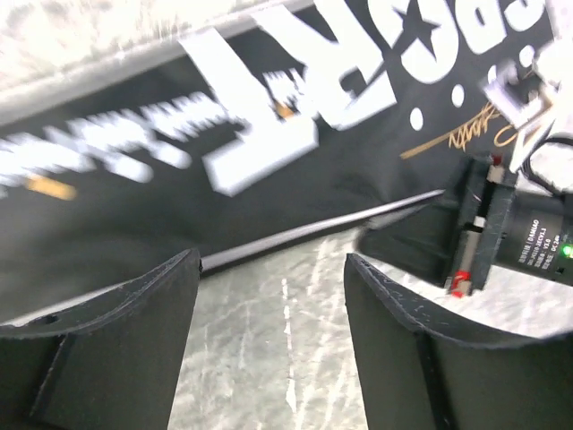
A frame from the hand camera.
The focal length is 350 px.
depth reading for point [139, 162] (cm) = 22.7
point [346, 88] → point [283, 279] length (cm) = 15.9
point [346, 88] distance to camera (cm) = 27.1
